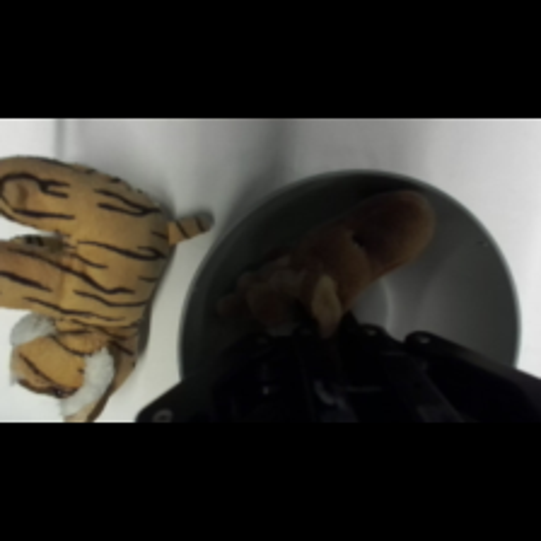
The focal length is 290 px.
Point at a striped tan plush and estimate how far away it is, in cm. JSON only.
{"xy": [76, 271], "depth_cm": 14.1}
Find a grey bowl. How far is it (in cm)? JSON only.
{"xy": [476, 283], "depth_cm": 17.3}
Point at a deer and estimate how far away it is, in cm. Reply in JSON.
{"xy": [332, 259], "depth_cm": 13.3}
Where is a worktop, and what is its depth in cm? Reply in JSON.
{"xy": [254, 150], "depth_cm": 19.4}
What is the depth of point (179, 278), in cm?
19.9
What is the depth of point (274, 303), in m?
0.140
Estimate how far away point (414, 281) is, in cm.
19.9
